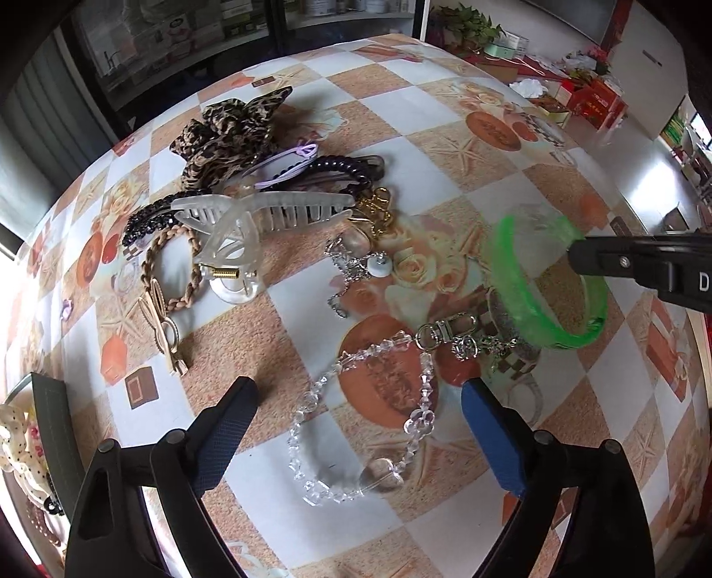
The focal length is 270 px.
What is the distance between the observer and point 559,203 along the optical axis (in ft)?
0.495

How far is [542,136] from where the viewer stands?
0.171m

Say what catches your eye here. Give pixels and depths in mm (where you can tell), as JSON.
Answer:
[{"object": "plant", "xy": [471, 22]}, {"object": "clear crystal bead chain", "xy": [356, 444]}, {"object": "braided hair tie", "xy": [174, 266]}, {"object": "checked tablecloth", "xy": [467, 155], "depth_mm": 165}, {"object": "keyring clasp", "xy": [450, 329]}, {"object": "leopard scrunchie", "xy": [222, 133]}]

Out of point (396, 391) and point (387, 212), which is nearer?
point (396, 391)

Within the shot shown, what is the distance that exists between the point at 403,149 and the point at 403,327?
0.125 m

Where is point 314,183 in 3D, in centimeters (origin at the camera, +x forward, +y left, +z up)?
(14.6, 2.6, 6.9)

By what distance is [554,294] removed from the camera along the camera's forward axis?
5.17 inches

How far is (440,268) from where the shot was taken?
5.34 inches

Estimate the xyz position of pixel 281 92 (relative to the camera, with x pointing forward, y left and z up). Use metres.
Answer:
(0.151, 0.056, 0.154)

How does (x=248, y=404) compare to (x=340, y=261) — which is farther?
(x=340, y=261)

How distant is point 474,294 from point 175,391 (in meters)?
0.163

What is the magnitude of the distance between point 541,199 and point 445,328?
4.89 inches

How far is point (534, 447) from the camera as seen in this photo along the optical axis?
60 millimetres

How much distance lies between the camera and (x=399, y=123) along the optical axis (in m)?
0.177

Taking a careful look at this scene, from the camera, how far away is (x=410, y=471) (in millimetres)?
104

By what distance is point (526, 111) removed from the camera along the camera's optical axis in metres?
0.184

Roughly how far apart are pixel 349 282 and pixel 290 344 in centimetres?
4.1

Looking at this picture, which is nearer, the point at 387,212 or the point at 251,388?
the point at 251,388
